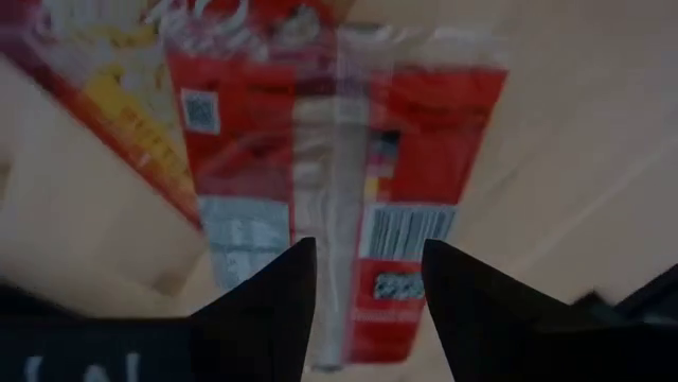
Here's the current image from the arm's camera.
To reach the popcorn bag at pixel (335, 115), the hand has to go left.
